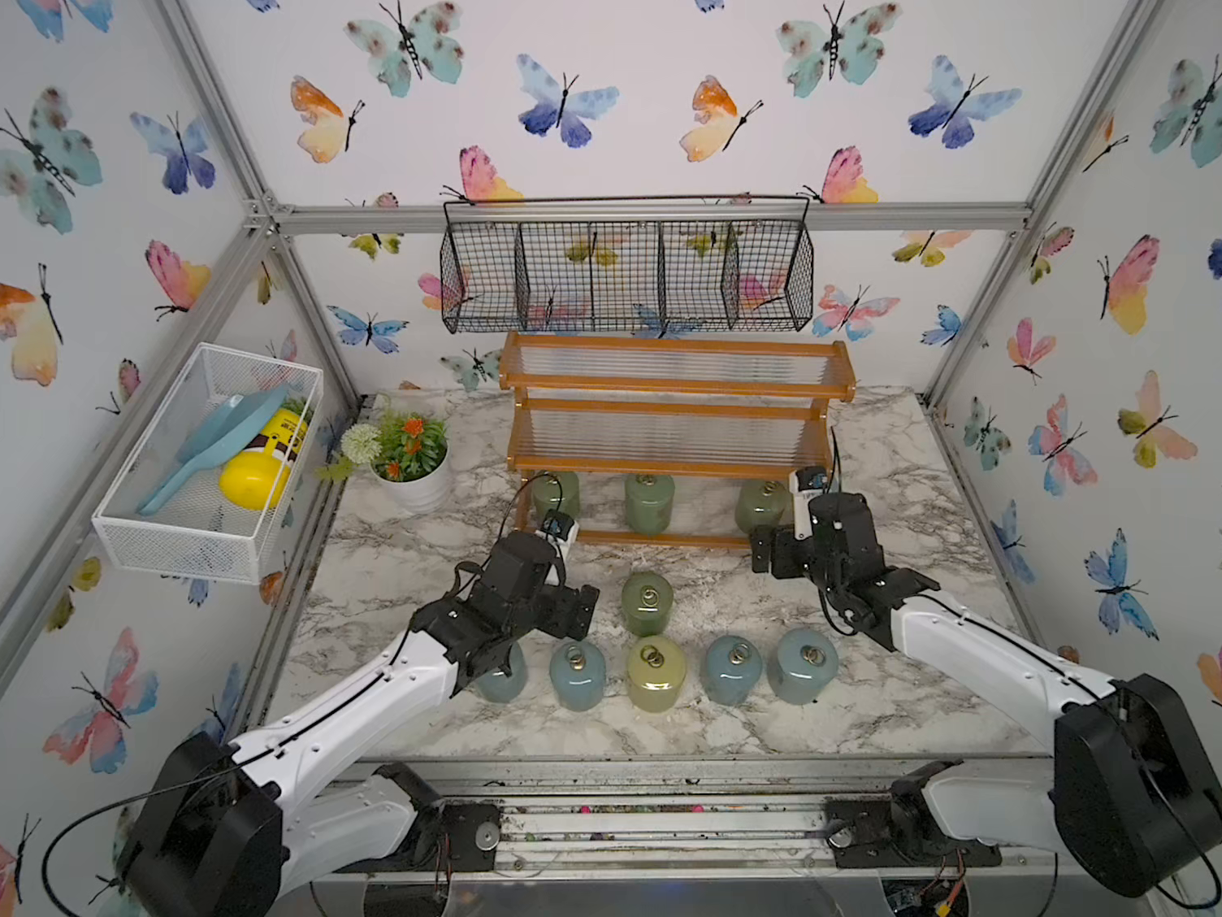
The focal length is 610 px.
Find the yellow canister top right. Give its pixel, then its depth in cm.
(656, 667), 80.1 cm
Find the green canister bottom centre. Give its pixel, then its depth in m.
(651, 496), 0.970 m
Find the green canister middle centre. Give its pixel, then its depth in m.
(646, 597), 0.864 m
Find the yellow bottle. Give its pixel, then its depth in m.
(253, 480), 0.711 m
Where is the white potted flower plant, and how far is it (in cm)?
(407, 456), 96.6 cm
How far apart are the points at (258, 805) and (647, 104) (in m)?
0.894
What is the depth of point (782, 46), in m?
0.801
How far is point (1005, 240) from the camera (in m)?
0.995
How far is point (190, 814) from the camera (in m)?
0.444
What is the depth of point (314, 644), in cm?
91.8
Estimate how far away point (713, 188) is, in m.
0.932
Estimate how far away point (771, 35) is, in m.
0.791
